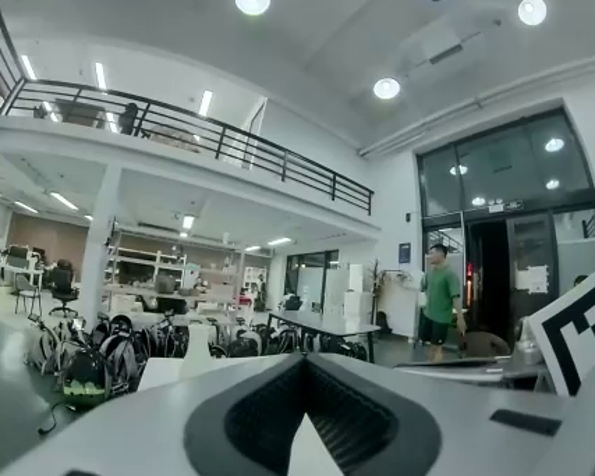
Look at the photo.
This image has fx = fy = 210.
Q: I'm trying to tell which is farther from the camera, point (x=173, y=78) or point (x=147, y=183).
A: Point (x=173, y=78) is more distant.
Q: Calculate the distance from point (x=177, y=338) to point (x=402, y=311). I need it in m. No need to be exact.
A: 4.1 meters or so.
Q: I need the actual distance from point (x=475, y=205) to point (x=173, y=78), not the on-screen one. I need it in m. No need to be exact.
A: The distance is about 7.5 meters.
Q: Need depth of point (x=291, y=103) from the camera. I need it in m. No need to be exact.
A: 4.2 meters, roughly.
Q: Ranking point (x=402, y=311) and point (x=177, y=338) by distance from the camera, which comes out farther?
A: Point (x=402, y=311) lies farther out.
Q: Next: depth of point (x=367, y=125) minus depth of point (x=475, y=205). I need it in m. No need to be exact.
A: 1.8 meters farther.
